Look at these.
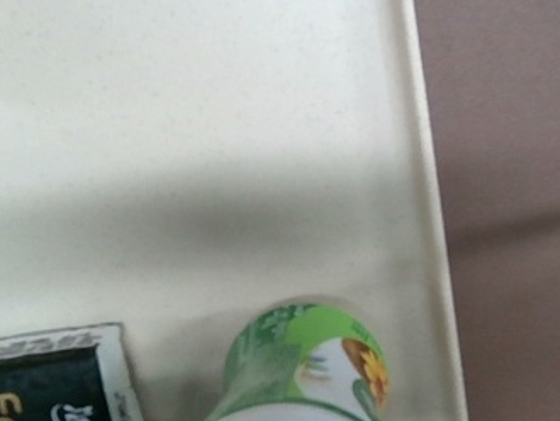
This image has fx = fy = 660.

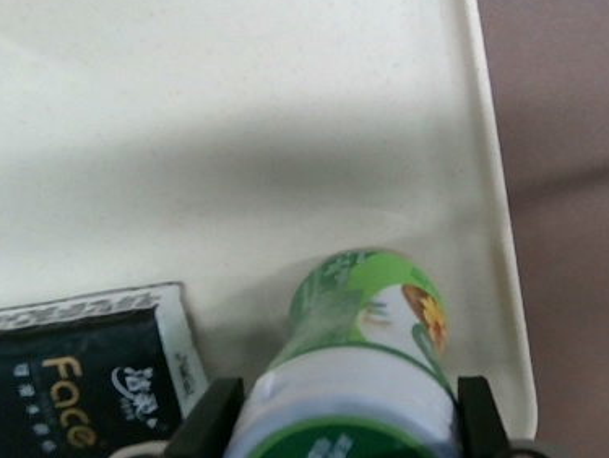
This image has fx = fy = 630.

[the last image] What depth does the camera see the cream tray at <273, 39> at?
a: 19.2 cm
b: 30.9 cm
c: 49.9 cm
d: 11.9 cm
a
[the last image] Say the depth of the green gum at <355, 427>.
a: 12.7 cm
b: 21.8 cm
a
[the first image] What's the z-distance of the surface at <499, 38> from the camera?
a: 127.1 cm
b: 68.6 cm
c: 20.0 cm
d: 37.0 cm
c
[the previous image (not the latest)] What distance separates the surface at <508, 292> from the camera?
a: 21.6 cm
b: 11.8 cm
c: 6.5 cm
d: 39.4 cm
a
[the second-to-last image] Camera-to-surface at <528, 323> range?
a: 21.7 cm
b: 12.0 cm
a
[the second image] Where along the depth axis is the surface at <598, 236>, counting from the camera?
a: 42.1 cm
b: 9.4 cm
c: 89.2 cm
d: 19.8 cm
d
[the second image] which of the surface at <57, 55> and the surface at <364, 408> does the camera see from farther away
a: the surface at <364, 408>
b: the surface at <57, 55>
b
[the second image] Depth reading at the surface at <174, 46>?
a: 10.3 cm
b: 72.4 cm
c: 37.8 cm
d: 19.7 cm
d
